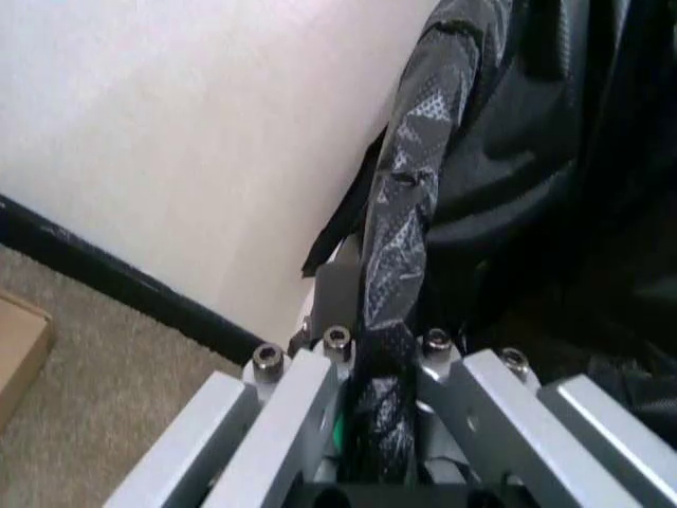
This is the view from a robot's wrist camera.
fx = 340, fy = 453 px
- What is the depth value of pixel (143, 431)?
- Maybe 377 mm.
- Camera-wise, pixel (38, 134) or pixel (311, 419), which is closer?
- It looks like pixel (311, 419) is nearer.
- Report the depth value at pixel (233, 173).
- Somewhere near 336 mm.
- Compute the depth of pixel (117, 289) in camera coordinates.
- 412 mm or so.
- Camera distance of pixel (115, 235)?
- Estimated at 376 mm.
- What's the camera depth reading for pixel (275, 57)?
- 282 mm, roughly.
